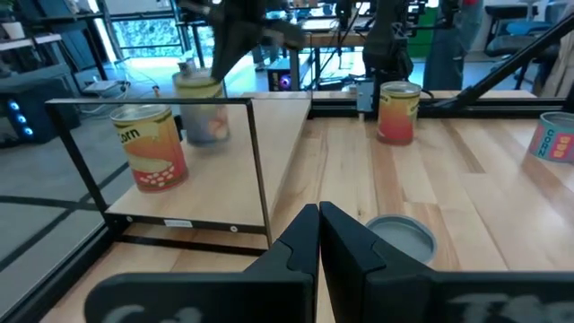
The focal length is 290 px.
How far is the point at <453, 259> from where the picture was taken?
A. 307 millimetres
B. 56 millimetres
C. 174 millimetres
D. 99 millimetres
A
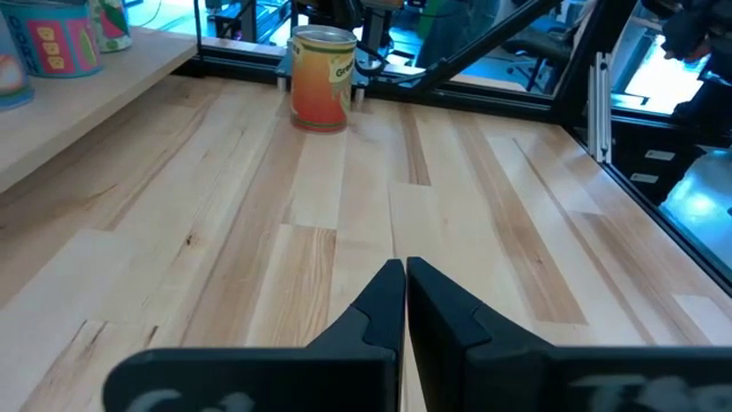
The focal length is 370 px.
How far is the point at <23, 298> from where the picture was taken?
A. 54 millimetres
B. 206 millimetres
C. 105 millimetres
B
